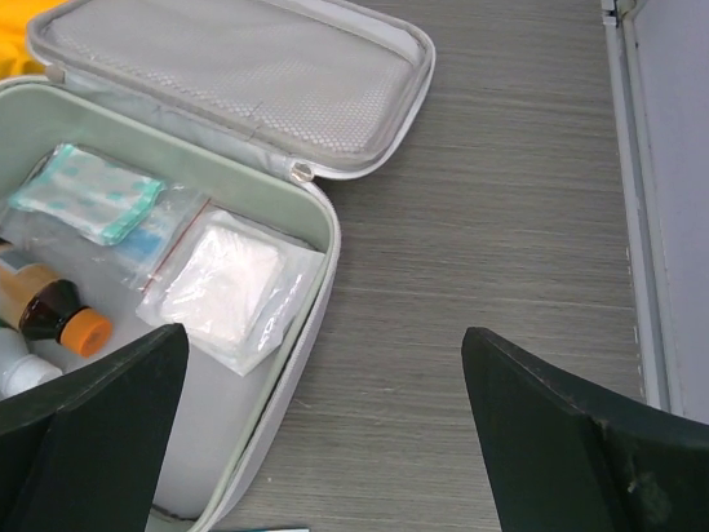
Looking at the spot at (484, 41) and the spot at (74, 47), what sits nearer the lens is the spot at (74, 47).
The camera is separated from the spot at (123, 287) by 352 mm.
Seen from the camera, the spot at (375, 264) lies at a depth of 384 mm.
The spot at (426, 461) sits 340 mm from the camera.
